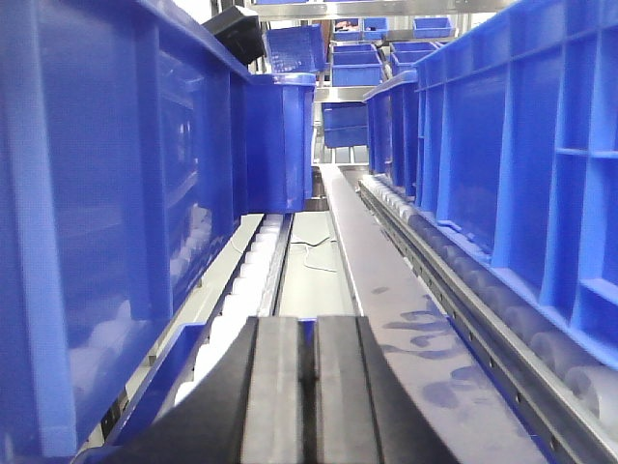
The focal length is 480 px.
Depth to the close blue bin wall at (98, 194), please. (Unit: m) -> 0.191 m
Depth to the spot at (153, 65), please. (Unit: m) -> 0.226 m
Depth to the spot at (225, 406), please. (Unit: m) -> 0.075 m
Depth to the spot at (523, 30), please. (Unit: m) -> 0.264 m
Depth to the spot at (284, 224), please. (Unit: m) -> 0.594 m
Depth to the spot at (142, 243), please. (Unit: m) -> 0.236 m
